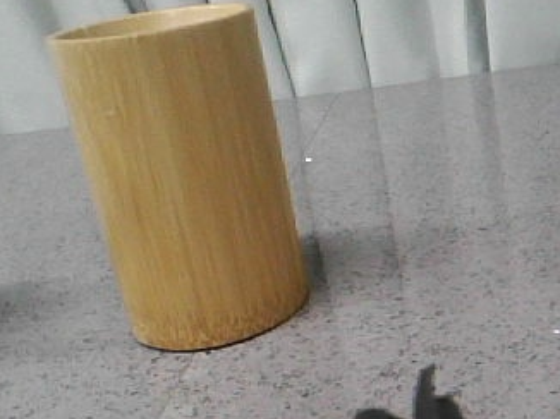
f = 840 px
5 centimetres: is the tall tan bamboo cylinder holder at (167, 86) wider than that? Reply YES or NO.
YES
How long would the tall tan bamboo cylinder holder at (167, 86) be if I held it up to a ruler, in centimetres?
It comes to about 14.9 centimetres.
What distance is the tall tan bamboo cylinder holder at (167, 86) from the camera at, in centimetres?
Somewhere near 31.3 centimetres.
